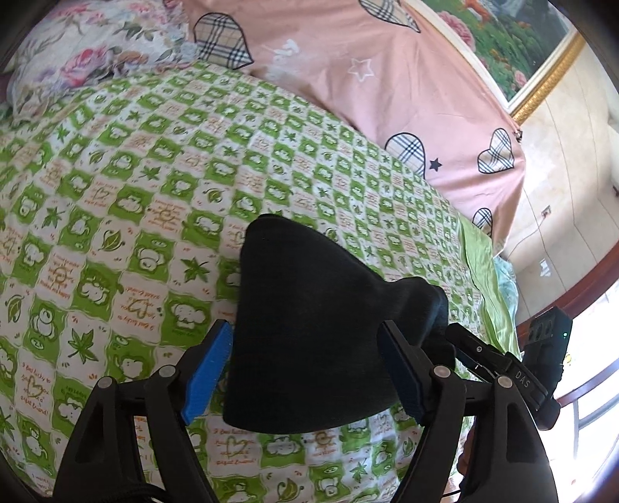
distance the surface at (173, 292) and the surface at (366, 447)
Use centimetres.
23.0
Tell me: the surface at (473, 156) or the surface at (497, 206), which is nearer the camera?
surface at (473, 156)
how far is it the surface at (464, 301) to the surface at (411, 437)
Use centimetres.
34.6
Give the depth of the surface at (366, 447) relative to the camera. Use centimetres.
17.7
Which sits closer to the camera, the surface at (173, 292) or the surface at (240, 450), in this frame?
surface at (240, 450)
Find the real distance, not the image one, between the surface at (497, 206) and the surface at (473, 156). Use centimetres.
28.4
